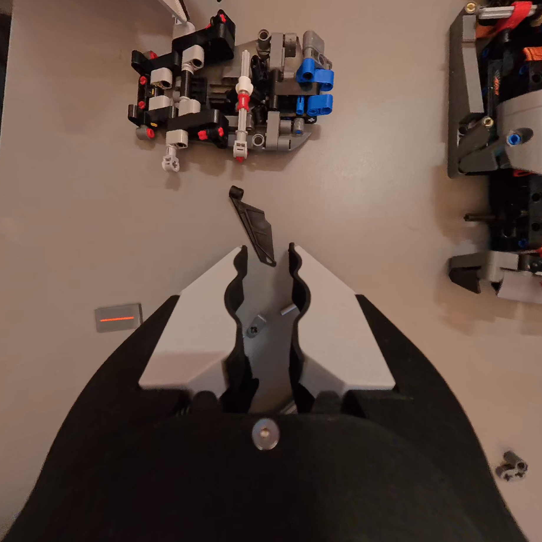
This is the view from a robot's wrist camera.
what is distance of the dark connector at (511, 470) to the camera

roughly 148 mm

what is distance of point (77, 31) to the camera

roughly 168 mm

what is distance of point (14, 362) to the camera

roughly 169 mm

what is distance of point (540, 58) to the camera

roughly 136 mm

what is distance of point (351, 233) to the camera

roughly 160 mm

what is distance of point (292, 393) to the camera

roughly 161 mm

